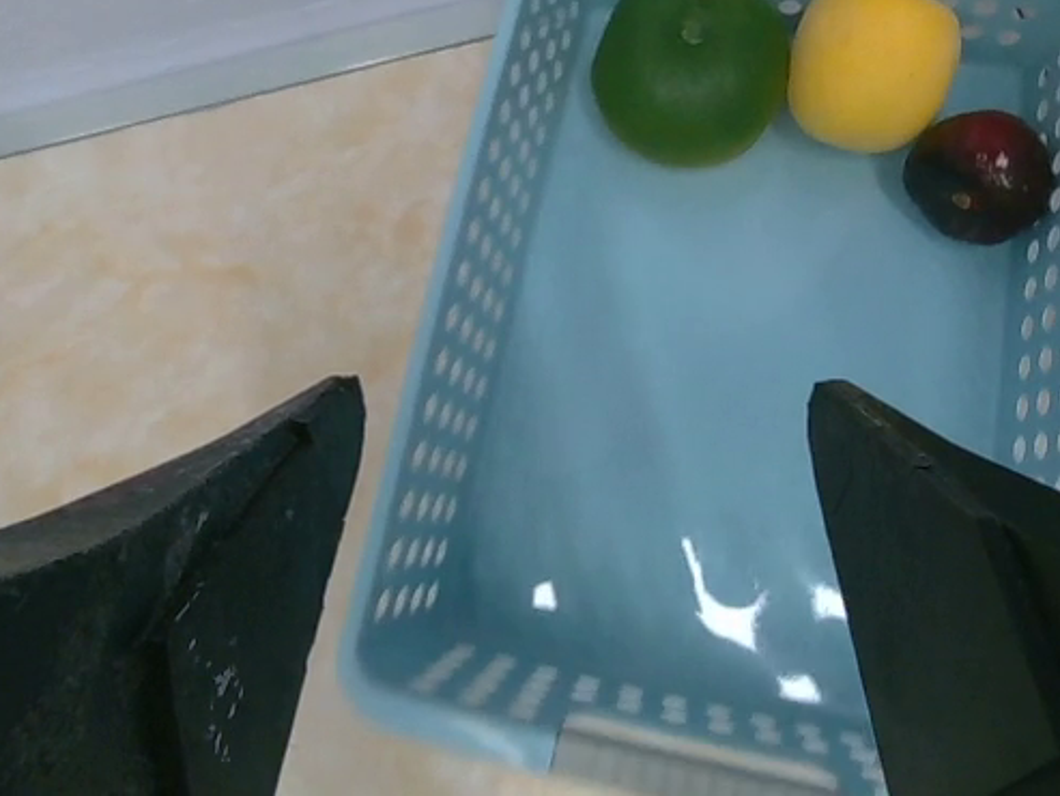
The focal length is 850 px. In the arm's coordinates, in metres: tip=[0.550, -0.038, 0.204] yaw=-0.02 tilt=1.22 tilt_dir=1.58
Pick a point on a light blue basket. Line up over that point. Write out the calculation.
Light blue basket: pixel (596, 590)
Going straight down, the gripper lands at: (628, 500)
Offset right in the picture ≈ -0.011 m
Offset up in the picture ≈ -0.032 m
Picture right, in the arm's axes = (cos(yaw), sin(yaw)) = (cos(-0.02), sin(-0.02)) = (1.000, -0.020)
Picture up, in the arm's axes = (-sin(yaw), cos(yaw)) = (0.020, 1.000)
Move = offset right · picture right + offset up · picture up = -0.011 · (1.000, -0.020) + (-0.032) · (0.020, 1.000) = (-0.012, -0.032) m
Goal = tip + move = (0.550, -0.038) + (-0.012, -0.032) = (0.538, -0.070) m
Distance to move = √((-0.012)² + (-0.032)²) = 0.034 m
Lined up before moving (within 0.02 m)? 0.034 ≥ 0.02, so no
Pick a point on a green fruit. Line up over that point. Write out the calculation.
Green fruit: pixel (691, 59)
Going straight down, the gripper lands at: (628, 500)
Offset right in the picture ≈ 0.027 m
Offset up in the picture ≈ 0.150 m
Picture right, in the arm's axes = (cos(yaw), sin(yaw)) = (cos(-0.02), sin(-0.02)) = (1.000, -0.020)
Picture up, in the arm's axes = (-sin(yaw), cos(yaw)) = (0.020, 1.000)
Move = offset right · picture right + offset up · picture up = 0.027 · (1.000, -0.020) + 0.150 · (0.020, 1.000) = (0.030, 0.149) m
Goal = tip + move = (0.550, -0.038) + (0.030, 0.149) = (0.580, 0.111) m
Distance to move = √(0.030² + 0.149²) = 0.152 m
Lined up before moving (within 0.02 m)? 0.152 ≥ 0.02, so no
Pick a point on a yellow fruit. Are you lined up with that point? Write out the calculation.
Yellow fruit: pixel (878, 44)
Going straight down, the gripper lands at: (628, 500)
Offset right in the picture ≈ 0.092 m
Offset up in the picture ≈ 0.149 m
Picture right, in the arm's axes = (cos(yaw), sin(yaw)) = (cos(-0.02), sin(-0.02)) = (1.000, -0.020)
Picture up, in the arm's axes = (-sin(yaw), cos(yaw)) = (0.020, 1.000)
Move = offset right · picture right + offset up · picture up = 0.092 · (1.000, -0.020) + 0.149 · (0.020, 1.000) = (0.095, 0.147) m
Goal = tip + move = (0.550, -0.038) + (0.095, 0.147) = (0.645, 0.109) m
Distance to move = √(0.095² + 0.147²) = 0.175 m
Lined up (within 0.02 m)? 0.175 ≥ 0.02, so no
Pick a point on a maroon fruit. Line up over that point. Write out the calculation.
Maroon fruit: pixel (979, 171)
Going straight down, the gripper lands at: (628, 500)
Offset right in the picture ≈ 0.127 m
Offset up in the picture ≈ 0.108 m
Picture right, in the arm's axes = (cos(yaw), sin(yaw)) = (cos(-0.02), sin(-0.02)) = (1.000, -0.020)
Picture up, in the arm's axes = (-sin(yaw), cos(yaw)) = (0.020, 1.000)
Move = offset right · picture right + offset up · picture up = 0.127 · (1.000, -0.020) + 0.108 · (0.020, 1.000) = (0.129, 0.105) m
Goal = tip + move = (0.550, -0.038) + (0.129, 0.105) = (0.679, 0.067) m
Distance to move = √(0.129² + 0.105²) = 0.166 m
Lined up before moving (within 0.02 m)? 0.166 ≥ 0.02, so no
